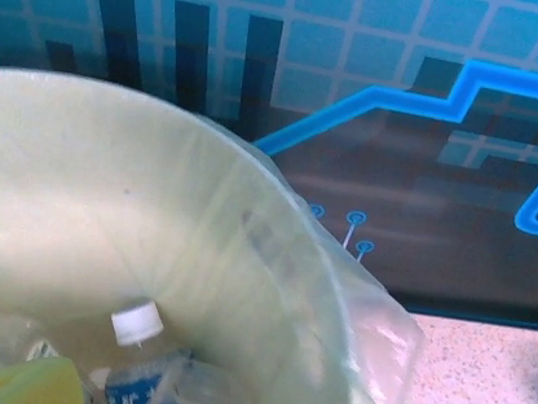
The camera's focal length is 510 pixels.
If this photo were rotated 180 degrees, would the bin near (73, 196) end up right of centre?
yes
Suppose the right side of the image were blacked out. Would the part of the bin near (73, 196) be hidden?
no
